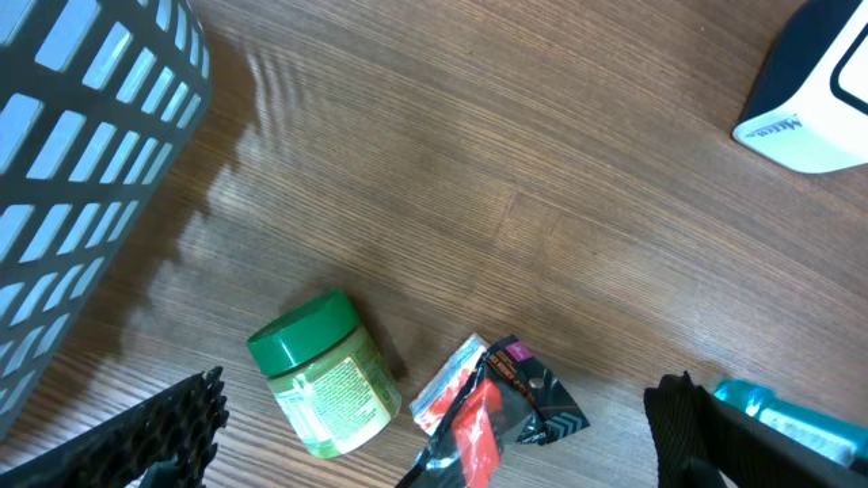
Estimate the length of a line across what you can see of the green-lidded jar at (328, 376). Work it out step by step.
True size ≈ 6.3 cm
Endpoints: (279, 404), (376, 349)
Apparent size = √((376 - 279)² + (404 - 349)²) = 112 px
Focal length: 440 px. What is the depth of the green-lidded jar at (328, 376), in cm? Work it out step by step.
Depth = focal length · true size / apparent size = 440 · 6.3 / 112 = 24.8 cm
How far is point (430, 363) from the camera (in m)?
0.322
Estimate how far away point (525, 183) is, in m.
0.325
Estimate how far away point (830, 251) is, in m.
0.372
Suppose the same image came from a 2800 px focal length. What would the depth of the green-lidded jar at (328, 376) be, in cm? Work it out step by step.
Depth = focal length · true size / apparent size = 2800 · 6.3 / 112 = 157.5 cm
